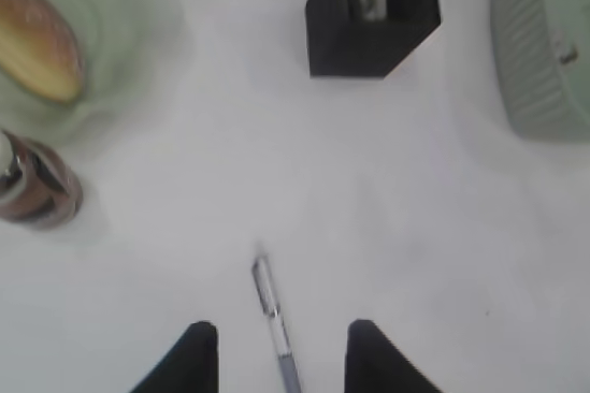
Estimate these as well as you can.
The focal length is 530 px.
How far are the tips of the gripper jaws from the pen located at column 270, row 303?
Approximately 310 millimeters.
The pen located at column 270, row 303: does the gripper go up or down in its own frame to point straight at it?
Down.
